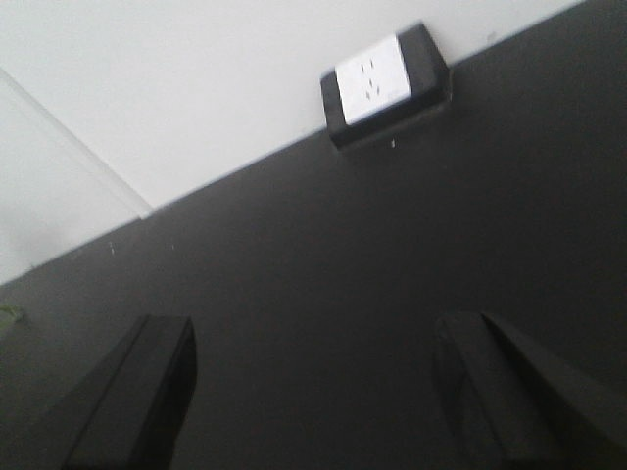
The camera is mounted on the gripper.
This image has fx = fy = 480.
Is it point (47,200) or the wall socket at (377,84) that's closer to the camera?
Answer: the wall socket at (377,84)
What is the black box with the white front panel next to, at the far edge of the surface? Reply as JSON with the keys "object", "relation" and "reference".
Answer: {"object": "black box with white front panel", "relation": "next to", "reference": "white wall"}
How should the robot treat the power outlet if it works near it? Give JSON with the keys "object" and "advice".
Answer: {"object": "power outlet", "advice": "Keep the gripper tips and any liquids away from the slots, and do not pull or pry at it."}
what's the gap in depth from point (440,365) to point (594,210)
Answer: 0.213 m
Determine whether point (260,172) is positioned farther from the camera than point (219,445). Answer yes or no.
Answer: yes
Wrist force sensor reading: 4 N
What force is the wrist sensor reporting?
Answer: 4 N
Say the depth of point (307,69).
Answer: 0.649 m
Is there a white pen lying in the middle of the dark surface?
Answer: No, there isn't.
